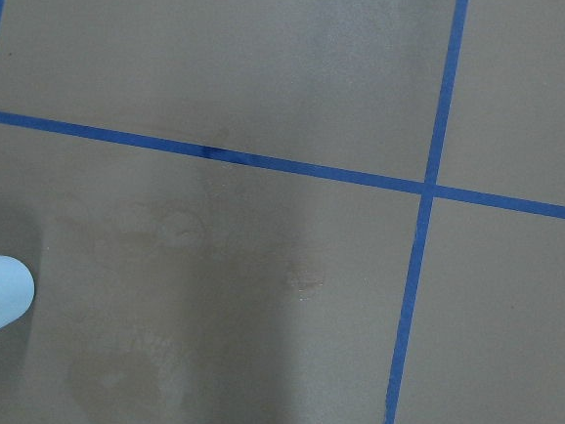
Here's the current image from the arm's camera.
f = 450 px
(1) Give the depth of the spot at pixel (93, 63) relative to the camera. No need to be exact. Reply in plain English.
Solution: Measured from the camera, the spot at pixel (93, 63) is 40 centimetres away.
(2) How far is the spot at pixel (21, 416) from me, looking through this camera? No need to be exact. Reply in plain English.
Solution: Looking through the camera, the spot at pixel (21, 416) is about 40 centimetres away.
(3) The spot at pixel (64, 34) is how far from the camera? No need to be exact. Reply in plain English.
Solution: From the look of it, the spot at pixel (64, 34) is 40 centimetres from the camera.
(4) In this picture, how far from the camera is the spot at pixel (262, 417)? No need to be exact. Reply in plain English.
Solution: In camera coordinates, the spot at pixel (262, 417) has a depth of 38 centimetres.
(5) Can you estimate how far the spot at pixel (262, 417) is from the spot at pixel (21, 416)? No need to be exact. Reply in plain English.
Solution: The segment joining the spot at pixel (21, 416) and the spot at pixel (262, 417) has a length of 21 centimetres.
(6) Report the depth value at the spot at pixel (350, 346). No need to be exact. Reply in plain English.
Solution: The spot at pixel (350, 346) has a depth from the camera of 38 centimetres.
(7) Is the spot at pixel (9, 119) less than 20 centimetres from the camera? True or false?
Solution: false
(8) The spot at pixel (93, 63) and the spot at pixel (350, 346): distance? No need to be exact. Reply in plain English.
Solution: A straight line from the spot at pixel (93, 63) to the spot at pixel (350, 346) would be 33 centimetres long.
